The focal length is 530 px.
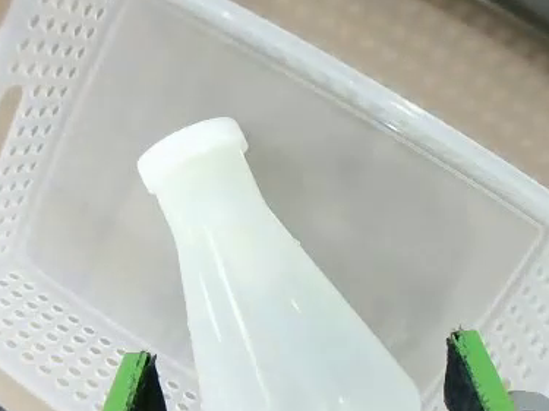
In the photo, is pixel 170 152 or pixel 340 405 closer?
pixel 340 405

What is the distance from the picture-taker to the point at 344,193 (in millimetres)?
270

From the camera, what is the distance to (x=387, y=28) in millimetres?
250

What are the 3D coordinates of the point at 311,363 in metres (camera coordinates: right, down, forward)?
(0.015, 0.064, 0.208)

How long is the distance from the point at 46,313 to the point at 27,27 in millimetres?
165

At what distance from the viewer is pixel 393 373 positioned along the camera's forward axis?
21.8 centimetres

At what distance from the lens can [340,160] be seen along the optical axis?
0.267m

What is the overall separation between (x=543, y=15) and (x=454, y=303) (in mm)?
158

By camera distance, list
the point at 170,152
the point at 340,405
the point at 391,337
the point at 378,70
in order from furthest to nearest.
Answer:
the point at 391,337 → the point at 378,70 → the point at 170,152 → the point at 340,405

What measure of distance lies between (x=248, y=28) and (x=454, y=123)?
12.0 cm

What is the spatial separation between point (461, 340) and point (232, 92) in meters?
0.182

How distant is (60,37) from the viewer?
241mm

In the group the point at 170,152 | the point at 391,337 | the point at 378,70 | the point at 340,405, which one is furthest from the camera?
the point at 391,337

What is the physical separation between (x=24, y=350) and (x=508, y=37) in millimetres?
300

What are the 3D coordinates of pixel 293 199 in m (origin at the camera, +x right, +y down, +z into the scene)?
(0.010, -0.003, 0.275)

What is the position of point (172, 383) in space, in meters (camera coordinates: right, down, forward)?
(-0.063, 0.109, 0.307)

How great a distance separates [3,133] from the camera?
0.271 metres

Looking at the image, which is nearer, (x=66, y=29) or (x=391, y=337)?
(x=66, y=29)

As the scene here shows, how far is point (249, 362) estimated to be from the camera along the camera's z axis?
0.207m

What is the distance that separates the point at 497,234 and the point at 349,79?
0.422 ft

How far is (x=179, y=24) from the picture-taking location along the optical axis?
267 millimetres

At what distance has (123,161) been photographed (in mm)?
288
